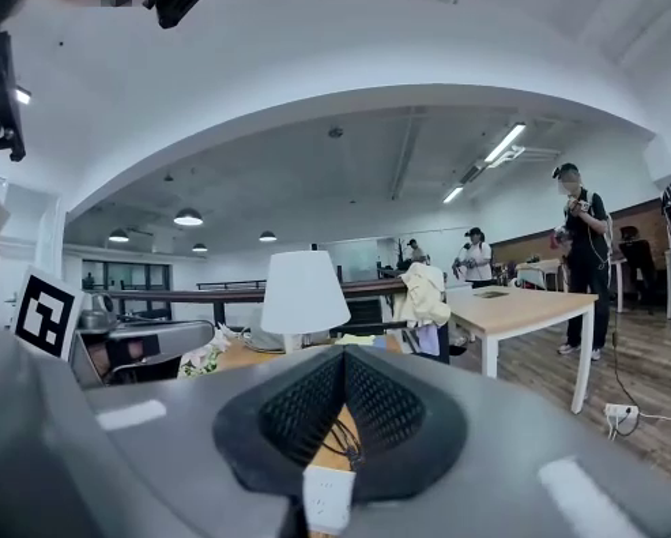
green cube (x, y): not found
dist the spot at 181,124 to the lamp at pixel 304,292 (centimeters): 184.8
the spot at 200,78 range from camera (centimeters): 118.7
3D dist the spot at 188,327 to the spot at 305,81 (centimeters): 153.5
